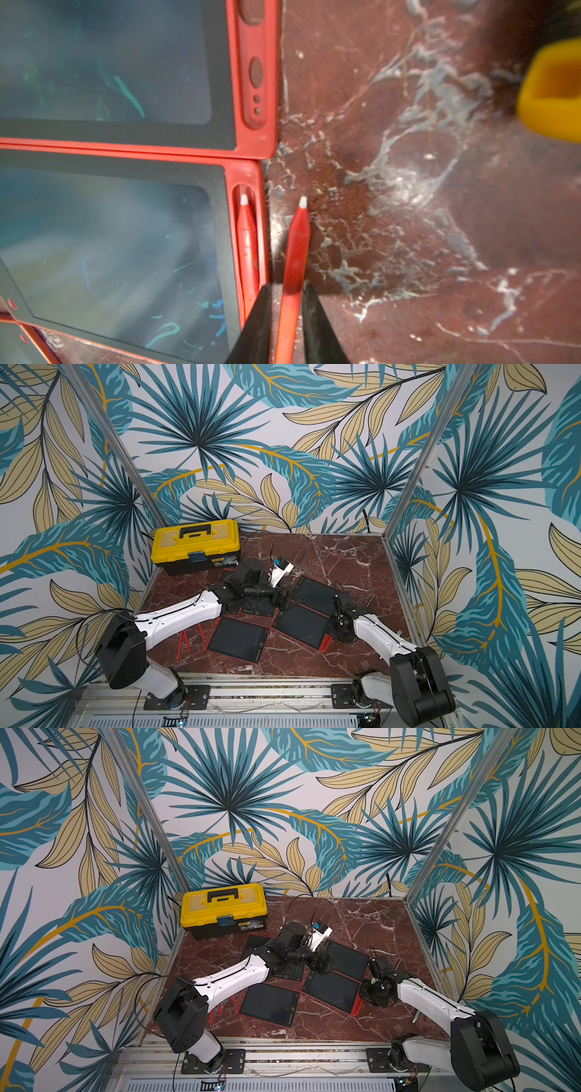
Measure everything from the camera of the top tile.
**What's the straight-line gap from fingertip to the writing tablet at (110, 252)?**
It's 0.105 m.

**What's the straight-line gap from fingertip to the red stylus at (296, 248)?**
It's 0.024 m.

